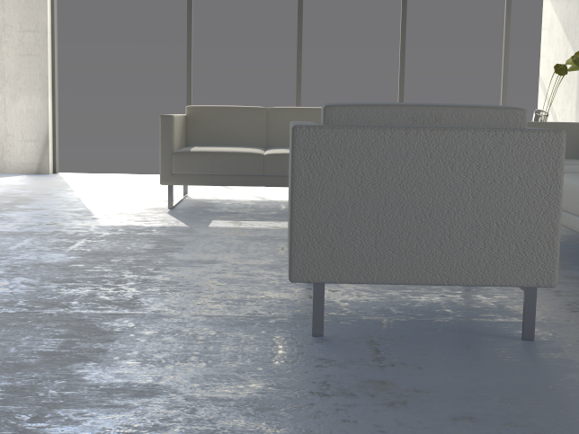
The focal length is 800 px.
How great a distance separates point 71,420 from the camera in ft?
5.32

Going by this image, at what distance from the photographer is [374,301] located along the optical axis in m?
2.69

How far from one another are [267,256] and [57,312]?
119cm

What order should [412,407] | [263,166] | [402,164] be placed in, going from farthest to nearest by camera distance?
[263,166], [402,164], [412,407]

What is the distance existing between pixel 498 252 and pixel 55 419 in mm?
1247

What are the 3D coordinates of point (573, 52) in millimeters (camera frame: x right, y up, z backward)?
(2015, 1170, -5678)

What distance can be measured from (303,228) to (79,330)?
2.31 ft

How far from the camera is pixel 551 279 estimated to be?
7.31 ft

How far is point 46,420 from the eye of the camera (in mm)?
1619

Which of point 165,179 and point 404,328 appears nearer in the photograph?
point 404,328

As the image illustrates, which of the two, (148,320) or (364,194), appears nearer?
(364,194)

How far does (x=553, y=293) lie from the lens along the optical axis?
2873mm

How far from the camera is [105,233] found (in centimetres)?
401

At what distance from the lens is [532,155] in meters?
2.18

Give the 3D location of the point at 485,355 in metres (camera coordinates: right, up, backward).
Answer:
(0.51, -0.36, -2.12)

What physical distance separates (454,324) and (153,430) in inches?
44.9

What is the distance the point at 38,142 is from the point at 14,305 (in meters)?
5.10

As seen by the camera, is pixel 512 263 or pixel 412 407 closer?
pixel 412 407

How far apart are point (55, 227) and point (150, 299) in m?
1.70

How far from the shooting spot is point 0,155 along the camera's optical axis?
7.34 meters

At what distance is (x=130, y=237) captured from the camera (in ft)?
12.8

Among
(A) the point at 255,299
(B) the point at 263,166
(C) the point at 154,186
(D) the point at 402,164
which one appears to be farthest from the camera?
(C) the point at 154,186

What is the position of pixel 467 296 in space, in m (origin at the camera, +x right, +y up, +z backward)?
(0.62, -0.28, -2.79)
